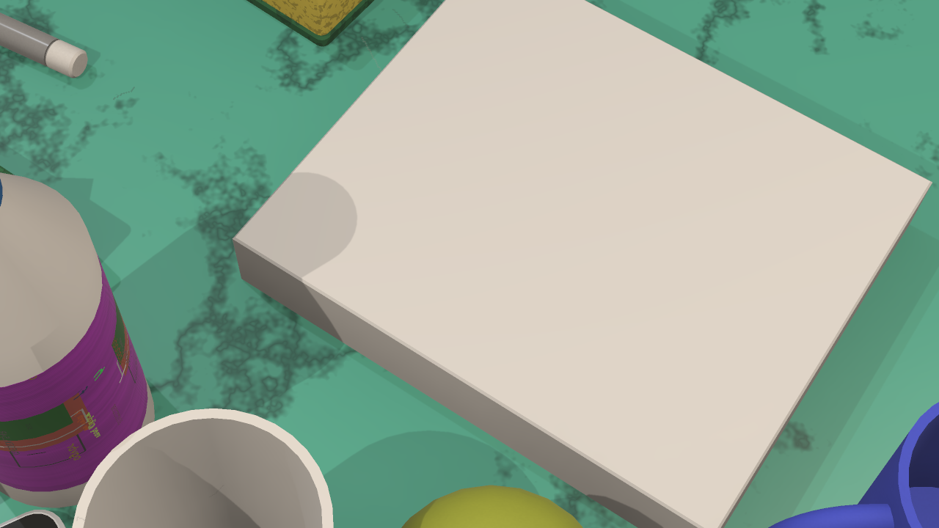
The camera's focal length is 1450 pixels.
[request] Determine whether the surface at (80, 329) is positioned at a distance of less than 63 cm from the camera. Return a boolean.
[reply] True
[request] What's the distance from my viewpoint to the surface at (516, 386) in cm?
[reply] Approx. 48.0 cm
[request] Work out how far the surface at (689, 287) is from the surface at (80, 329). Answer in cm.
[reply] Approx. 20.6 cm
[request] Less than 110 cm from the camera: is that where the surface at (689, 287) is? Return a boolean.
[reply] True
[request] Which one is deeper in the image, the surface at (295, 429) or the surface at (60, 251)?
[reply] The surface at (295, 429)
